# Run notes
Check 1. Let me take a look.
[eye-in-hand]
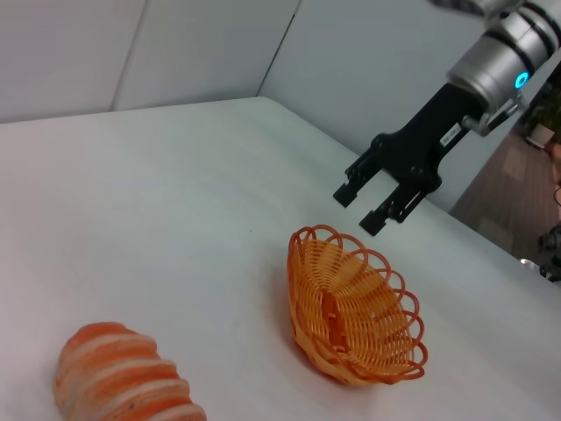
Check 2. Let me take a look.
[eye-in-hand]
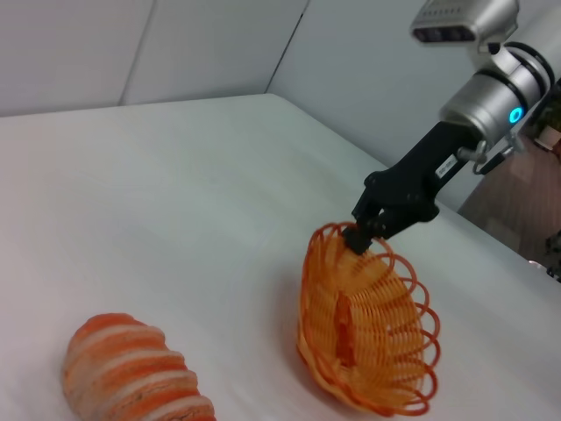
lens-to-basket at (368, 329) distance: 42.4 cm
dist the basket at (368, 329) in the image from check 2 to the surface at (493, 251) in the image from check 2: 43.0 cm
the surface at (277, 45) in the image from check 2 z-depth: 86.3 cm
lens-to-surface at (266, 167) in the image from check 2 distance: 65.9 cm
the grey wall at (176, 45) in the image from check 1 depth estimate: 64.2 cm
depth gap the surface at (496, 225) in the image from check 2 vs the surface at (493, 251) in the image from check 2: 167.0 cm
